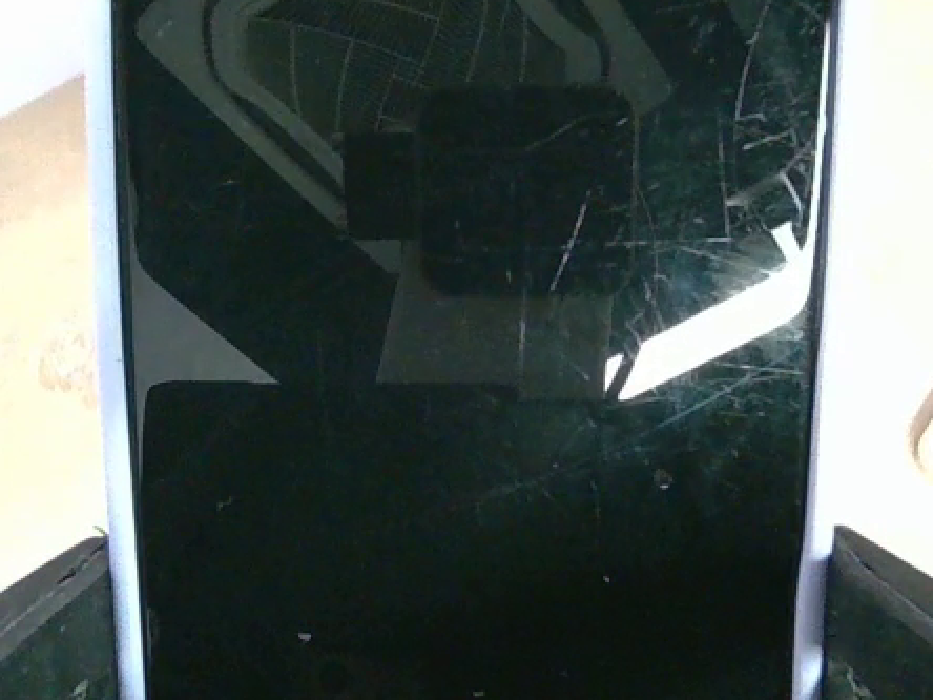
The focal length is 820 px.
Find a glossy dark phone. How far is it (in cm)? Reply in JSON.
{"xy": [471, 47], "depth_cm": 7.7}
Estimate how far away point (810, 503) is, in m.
0.081
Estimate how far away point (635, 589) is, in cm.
8.2
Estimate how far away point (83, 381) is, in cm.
41.1
